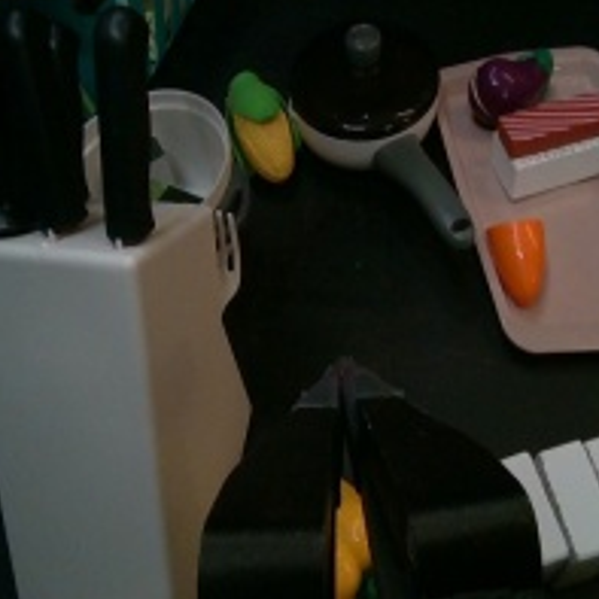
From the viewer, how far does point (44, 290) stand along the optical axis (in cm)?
17.5

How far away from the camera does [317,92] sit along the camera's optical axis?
38.2 cm

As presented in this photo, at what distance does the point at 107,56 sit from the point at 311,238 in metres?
0.216

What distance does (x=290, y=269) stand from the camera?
1.149 feet

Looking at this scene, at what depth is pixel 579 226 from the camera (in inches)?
12.95

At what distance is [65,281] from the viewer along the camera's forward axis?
172 mm

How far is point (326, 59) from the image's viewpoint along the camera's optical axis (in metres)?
0.396

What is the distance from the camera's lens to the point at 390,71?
0.381 metres

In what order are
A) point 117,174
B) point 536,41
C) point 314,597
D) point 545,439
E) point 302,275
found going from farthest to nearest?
point 536,41 > point 302,275 > point 545,439 > point 117,174 > point 314,597

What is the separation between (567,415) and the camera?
0.874 feet

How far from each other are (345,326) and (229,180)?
4.20 inches

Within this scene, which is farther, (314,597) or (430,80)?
(430,80)

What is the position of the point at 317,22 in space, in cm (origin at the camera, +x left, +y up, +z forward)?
(-2.0, 21.9, 50.5)

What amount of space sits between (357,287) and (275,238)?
0.073 m

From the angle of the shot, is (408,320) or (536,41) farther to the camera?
(536,41)

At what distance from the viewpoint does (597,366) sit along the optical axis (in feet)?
0.912

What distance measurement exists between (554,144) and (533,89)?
0.058 metres

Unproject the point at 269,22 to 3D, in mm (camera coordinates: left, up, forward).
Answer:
(32, 223, 517)

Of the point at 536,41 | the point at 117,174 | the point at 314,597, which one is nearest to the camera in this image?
the point at 314,597

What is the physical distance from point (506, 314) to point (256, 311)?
0.166 meters

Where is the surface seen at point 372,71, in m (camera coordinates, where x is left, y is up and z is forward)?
(-0.059, 0.138, 0.382)

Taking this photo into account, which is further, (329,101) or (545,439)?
(329,101)
